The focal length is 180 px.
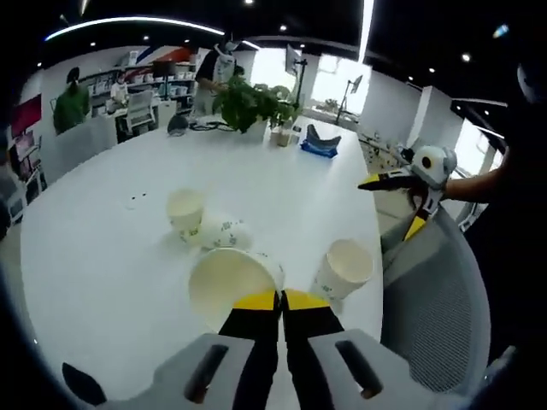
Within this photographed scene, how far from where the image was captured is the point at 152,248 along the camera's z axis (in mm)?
273

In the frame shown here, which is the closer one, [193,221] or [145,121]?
[193,221]

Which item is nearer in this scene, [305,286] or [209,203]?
[305,286]

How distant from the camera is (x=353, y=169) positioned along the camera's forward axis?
75.9 cm

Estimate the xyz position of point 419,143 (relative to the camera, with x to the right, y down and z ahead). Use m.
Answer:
(2.536, -1.087, 2.352)

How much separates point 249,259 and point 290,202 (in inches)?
14.17

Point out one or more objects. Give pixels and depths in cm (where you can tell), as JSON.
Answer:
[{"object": "white worktop", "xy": [102, 256]}, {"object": "paper cup", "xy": [230, 284], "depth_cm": 11.6}]

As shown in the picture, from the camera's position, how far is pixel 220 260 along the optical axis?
0.383ft

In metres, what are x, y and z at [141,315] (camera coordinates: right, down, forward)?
(-0.203, 0.165, 0.171)

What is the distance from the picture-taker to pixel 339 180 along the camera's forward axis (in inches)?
24.75

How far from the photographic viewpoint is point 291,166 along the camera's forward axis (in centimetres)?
65.2

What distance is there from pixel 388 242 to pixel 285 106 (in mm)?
670

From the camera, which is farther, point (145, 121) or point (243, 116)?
point (145, 121)

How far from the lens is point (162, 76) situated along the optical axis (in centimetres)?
248.8

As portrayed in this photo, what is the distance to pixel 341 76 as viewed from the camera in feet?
14.049

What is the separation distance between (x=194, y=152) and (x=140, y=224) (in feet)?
1.339

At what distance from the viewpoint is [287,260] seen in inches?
12.47

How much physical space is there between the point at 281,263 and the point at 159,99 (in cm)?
420.0
